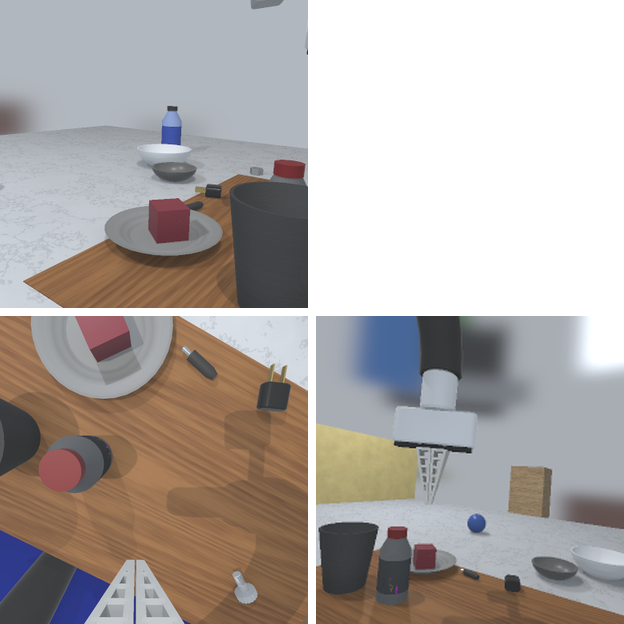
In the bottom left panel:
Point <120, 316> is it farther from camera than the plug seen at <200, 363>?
Nope

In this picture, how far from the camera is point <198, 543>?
29.2 centimetres

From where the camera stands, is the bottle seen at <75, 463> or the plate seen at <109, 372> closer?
The bottle

